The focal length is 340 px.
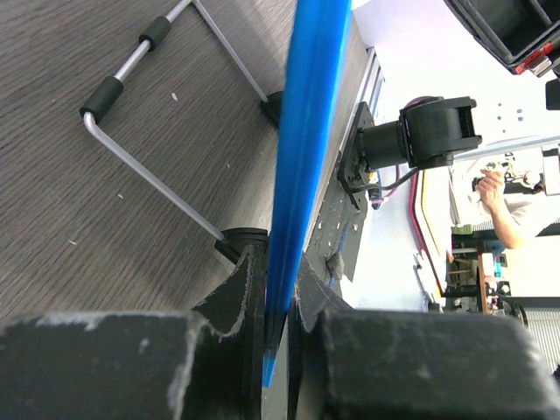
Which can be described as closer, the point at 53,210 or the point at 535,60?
the point at 53,210

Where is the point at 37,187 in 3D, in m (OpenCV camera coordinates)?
(-0.105, -0.010, 0.146)

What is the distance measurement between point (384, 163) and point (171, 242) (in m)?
0.36

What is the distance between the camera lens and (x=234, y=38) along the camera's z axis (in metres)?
0.28

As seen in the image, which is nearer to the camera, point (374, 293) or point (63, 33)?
point (63, 33)

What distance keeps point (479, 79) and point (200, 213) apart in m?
0.70

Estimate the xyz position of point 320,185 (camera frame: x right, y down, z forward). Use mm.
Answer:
(46, -30, 395)

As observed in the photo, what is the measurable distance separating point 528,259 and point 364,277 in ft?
12.44

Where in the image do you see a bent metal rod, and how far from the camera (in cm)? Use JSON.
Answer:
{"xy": [143, 170], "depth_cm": 19.2}

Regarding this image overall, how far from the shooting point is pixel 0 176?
0.14 meters

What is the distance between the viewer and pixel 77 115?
6.49 inches

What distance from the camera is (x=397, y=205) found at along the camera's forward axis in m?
0.67

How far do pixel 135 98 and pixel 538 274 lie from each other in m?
4.08

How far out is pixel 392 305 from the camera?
0.56 m

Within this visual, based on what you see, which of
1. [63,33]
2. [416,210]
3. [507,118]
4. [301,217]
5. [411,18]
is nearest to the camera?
[301,217]

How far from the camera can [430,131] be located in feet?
1.39

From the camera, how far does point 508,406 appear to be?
0.03m

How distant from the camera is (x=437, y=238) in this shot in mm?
854

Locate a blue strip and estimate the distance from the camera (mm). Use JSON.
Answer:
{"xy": [302, 157], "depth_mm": 55}
